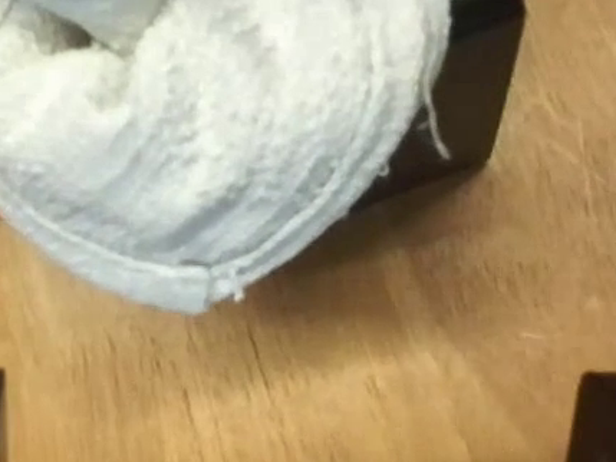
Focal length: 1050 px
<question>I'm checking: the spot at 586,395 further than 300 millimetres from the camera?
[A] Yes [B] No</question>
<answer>B</answer>
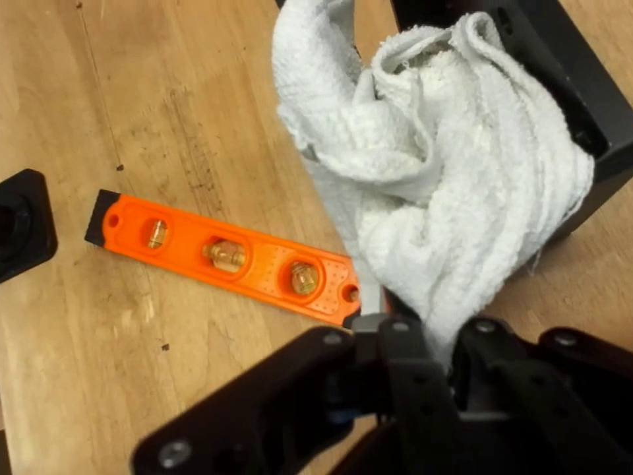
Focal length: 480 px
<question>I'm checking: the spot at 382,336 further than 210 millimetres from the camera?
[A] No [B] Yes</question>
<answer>A</answer>
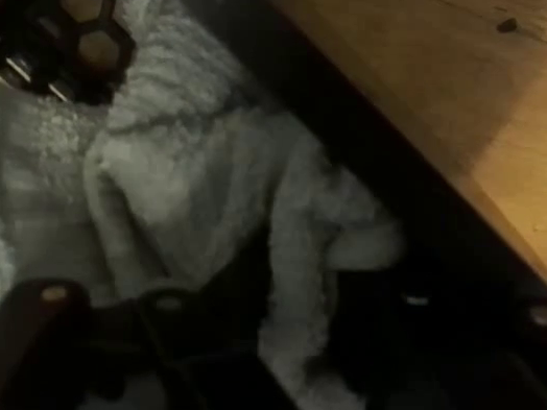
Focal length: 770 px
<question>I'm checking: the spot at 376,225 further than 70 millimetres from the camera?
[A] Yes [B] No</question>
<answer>A</answer>
